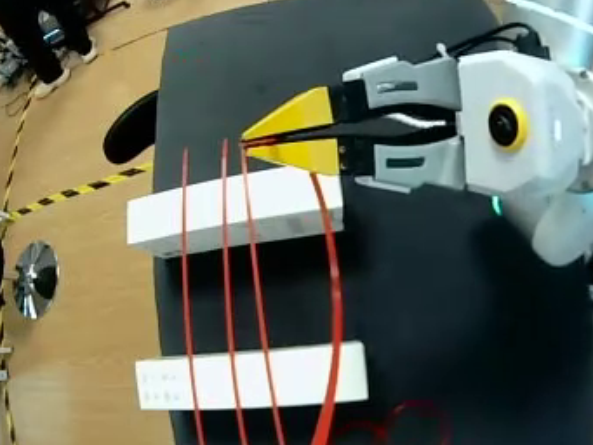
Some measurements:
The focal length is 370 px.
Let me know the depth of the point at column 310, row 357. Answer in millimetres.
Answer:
379
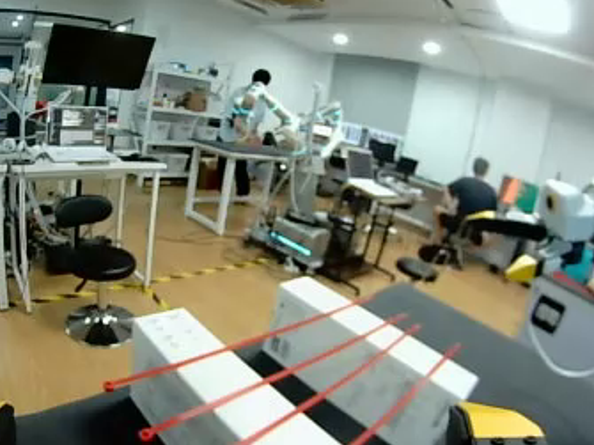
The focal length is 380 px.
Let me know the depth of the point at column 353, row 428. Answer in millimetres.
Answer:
409
